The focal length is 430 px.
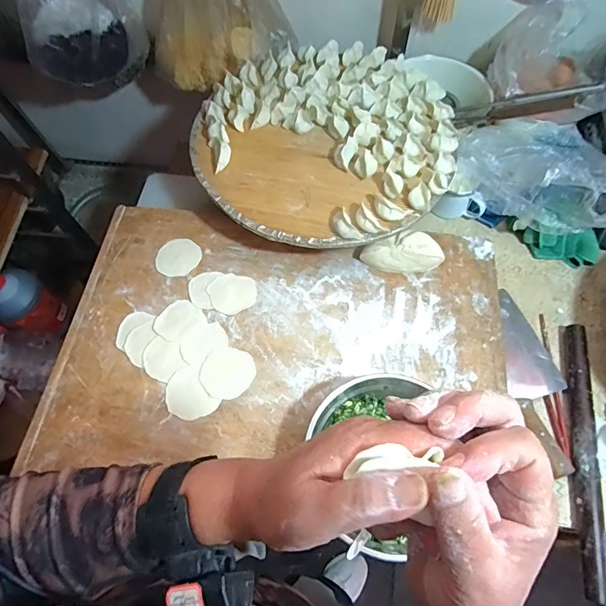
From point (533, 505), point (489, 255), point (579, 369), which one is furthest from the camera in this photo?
point (489, 255)

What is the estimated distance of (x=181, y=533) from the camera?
0.869 ft

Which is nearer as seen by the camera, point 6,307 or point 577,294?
point 577,294

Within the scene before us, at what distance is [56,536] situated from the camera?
28.3 centimetres

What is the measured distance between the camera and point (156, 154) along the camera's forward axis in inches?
53.02

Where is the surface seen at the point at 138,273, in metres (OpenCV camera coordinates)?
(-0.276, -0.049, 0.731)

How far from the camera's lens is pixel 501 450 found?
20.8 cm

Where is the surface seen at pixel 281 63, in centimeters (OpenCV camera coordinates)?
(-4.1, -45.6, 82.7)

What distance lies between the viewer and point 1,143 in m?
0.890

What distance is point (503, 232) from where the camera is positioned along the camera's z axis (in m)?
0.811

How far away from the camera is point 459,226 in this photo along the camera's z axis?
828mm

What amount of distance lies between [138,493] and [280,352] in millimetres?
397

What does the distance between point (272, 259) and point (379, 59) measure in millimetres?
447

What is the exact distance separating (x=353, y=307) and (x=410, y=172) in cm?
23.8

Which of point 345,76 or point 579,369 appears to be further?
point 345,76

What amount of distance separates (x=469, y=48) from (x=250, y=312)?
71.8 cm

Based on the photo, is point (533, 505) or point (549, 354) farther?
point (549, 354)

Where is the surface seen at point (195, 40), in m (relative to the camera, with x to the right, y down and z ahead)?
(-0.219, -0.532, 0.883)

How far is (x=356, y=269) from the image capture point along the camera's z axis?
0.735 meters

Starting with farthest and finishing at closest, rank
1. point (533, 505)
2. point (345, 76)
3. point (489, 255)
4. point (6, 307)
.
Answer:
1. point (6, 307)
2. point (345, 76)
3. point (489, 255)
4. point (533, 505)

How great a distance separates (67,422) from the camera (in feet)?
2.032

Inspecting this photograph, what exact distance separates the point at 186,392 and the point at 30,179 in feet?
2.362

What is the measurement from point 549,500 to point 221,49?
96.2 centimetres
